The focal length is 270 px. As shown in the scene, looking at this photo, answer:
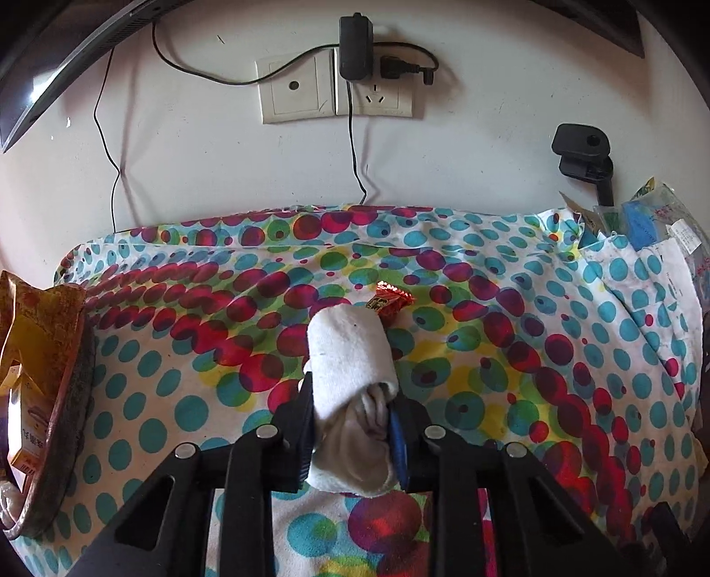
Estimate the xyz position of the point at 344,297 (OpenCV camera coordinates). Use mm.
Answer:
(-8, 7, 213)

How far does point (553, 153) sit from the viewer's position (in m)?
0.26

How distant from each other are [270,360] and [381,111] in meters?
0.27

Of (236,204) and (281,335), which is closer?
(281,335)

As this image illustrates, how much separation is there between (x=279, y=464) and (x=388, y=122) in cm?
32.0

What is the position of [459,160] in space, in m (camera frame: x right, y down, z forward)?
(0.129, -0.159, 0.293)

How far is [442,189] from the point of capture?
32.0 centimetres

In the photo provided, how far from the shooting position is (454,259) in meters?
0.24

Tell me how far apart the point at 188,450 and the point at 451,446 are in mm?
79

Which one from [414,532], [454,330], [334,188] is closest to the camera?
[414,532]

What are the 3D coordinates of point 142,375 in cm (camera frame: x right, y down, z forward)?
(-16.4, 6.3, 15.5)

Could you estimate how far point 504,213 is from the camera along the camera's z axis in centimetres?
33.1

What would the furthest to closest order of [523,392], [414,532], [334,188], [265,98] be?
[334,188]
[265,98]
[523,392]
[414,532]

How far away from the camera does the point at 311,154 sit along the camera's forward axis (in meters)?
0.29

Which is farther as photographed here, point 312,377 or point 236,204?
point 236,204

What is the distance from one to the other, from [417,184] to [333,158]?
10.8 centimetres

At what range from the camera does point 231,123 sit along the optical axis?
261 mm

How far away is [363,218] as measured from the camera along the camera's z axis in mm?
288

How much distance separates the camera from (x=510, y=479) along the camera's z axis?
5.0 centimetres

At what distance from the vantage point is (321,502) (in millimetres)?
103

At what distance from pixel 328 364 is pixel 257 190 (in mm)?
294

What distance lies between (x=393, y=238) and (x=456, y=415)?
18.7cm

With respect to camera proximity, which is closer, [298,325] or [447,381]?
[447,381]
